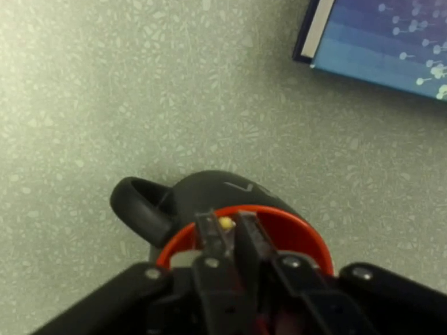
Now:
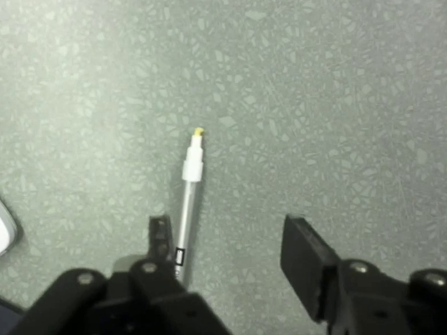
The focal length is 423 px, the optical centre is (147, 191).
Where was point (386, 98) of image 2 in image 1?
out of view
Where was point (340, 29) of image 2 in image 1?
out of view
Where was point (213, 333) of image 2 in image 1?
on the gripper
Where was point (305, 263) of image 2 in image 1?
on the gripper
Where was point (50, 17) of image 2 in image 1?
out of view
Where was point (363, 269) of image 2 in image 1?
on the gripper
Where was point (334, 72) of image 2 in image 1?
out of view
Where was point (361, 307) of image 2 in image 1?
on the gripper
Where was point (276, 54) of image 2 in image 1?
out of view
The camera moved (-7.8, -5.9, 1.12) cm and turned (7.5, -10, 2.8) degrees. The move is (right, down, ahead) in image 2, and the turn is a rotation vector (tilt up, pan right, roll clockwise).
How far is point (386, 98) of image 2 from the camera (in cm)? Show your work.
Same point in image 1: out of view, so can't triangulate
Depth ≈ 22.5 cm
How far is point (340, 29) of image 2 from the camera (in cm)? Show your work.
Same point in image 1: out of view, so can't triangulate
Depth ≈ 22.0 cm
